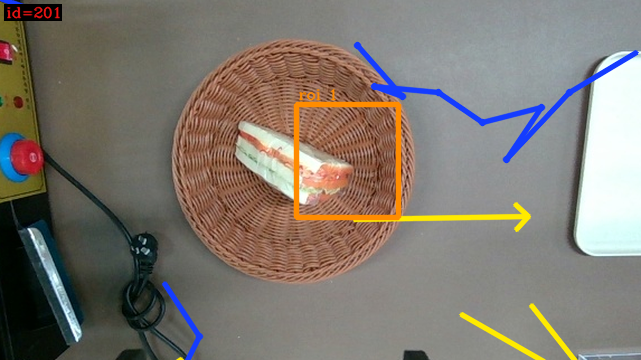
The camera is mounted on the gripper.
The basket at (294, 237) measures 291 mm across.
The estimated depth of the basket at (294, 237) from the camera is 585 mm.
